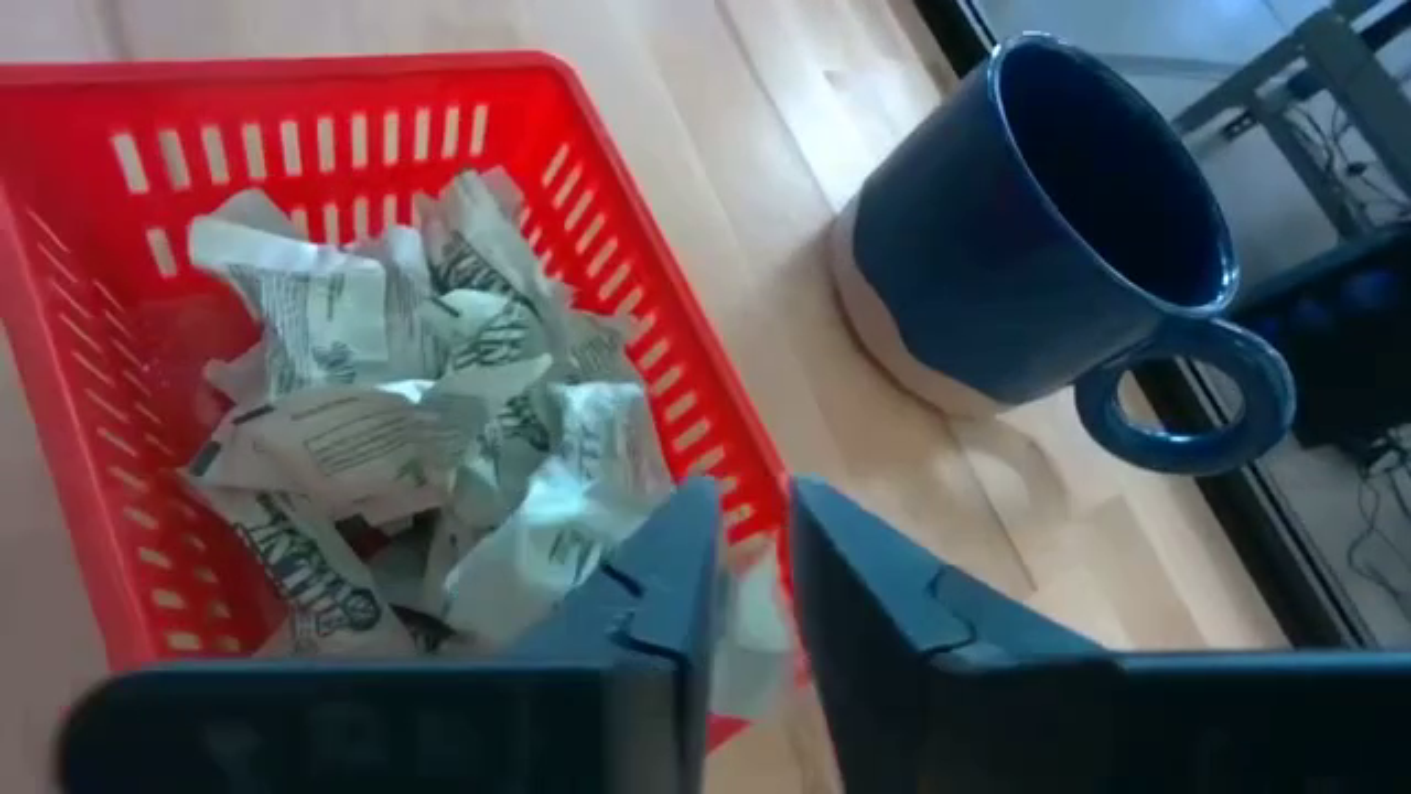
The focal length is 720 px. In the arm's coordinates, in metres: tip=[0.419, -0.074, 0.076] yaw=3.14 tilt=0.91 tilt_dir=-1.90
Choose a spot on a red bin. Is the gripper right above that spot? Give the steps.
Red bin: at (640, 287)
Where the gripper would land: (609, 615)
Error right in the picture ≈ -0.011 m (measured in the arm's xy plane; from this camera angle, the point appears right of the landing spot)
Error up in the picture ≈ 0.065 m
Picture right, in the arm's axes = (cos(yaw), sin(yaw)) = (cos(3.14), sin(3.14)) = (-1.000, 0.002)
Picture up, in the arm's axes = (-sin(yaw), cos(yaw)) = (-0.002, -1.000)
Move = error right × picture right + error up × picture up = -0.011 × (-1.000, 0.002) + 0.065 × (-0.002, -1.000) = (0.011, -0.065) m
Goal = tip + move = (0.419, -0.074) + (0.011, -0.065) = (0.430, -0.139) m
Distance to move = √(0.011² + (-0.065)²) = 0.066 m
Lined up (within 0.02 m)? 0.066 ≥ 0.02, so no
